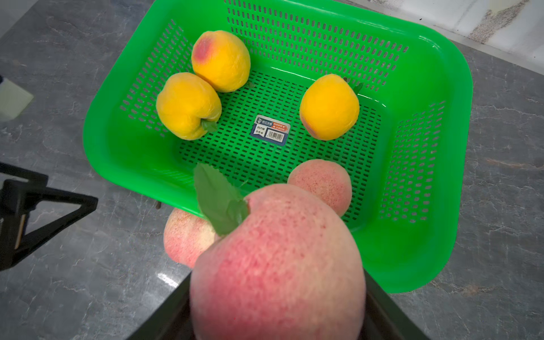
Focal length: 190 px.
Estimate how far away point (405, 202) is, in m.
0.214
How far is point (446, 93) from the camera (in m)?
0.204
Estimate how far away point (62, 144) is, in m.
0.309
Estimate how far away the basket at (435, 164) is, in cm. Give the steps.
Physical size: about 38.4 cm
Edges: (124, 47), (462, 181)
Size in pixels = sqrt((462 - 124)^2 + (181 - 47)^2) = 364 px
Depth = focal length * physical size / size in pixels = 190 * 38.4 / 364 = 20.0 cm
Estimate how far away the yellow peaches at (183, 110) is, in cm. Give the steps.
Physical size: about 7.3 cm
Edges: (169, 129), (206, 82)
Size in pixels = sqrt((206 - 169)^2 + (129 - 82)^2) = 60 px
Depth = focal length * physical size / size in pixels = 190 * 7.3 / 60 = 23.1 cm
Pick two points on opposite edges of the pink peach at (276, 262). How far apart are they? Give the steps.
Physical size: about 6.0 cm
Edges: (195, 262), (361, 262)
Size in pixels = 361 - 195 = 166 px
